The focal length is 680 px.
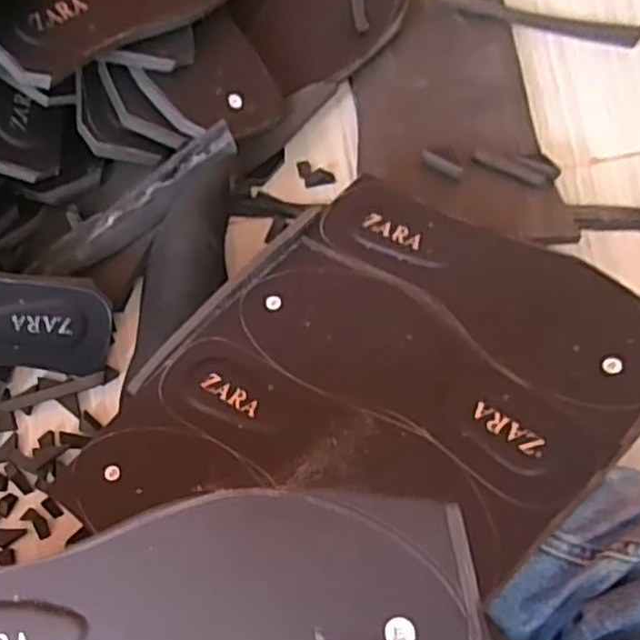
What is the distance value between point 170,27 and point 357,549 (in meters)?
0.45

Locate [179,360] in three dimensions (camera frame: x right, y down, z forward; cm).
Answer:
(-10.1, 3.0, 48.1)

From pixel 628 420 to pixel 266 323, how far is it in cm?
23.3

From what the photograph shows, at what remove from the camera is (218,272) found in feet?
1.74

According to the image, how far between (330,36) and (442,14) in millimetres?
101

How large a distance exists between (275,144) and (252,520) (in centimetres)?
40.9

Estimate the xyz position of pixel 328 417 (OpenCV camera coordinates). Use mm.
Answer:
(3, 67, 457)

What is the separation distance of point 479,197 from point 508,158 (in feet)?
0.15

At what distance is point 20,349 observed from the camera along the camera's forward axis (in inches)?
19.42

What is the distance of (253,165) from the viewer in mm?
595

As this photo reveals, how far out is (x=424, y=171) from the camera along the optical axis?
62.1cm

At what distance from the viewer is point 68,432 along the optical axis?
51.4 centimetres

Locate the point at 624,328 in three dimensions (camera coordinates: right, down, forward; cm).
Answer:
(18.4, 1.6, 49.6)

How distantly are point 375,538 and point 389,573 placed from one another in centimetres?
1.4

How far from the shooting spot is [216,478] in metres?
0.43

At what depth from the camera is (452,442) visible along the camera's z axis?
1.454 feet

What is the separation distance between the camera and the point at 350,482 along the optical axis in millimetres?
427

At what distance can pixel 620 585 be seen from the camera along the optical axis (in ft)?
1.27
